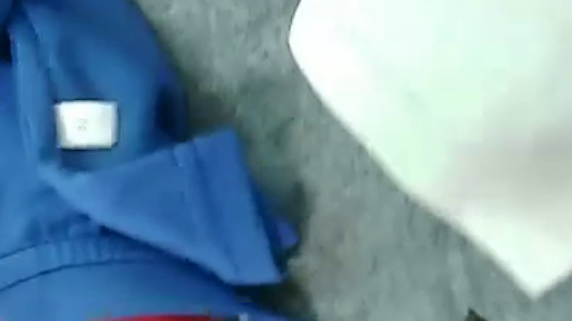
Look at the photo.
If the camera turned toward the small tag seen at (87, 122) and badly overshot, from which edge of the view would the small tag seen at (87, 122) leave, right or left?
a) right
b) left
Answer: a)
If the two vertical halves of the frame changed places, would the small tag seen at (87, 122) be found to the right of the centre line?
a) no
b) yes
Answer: b)
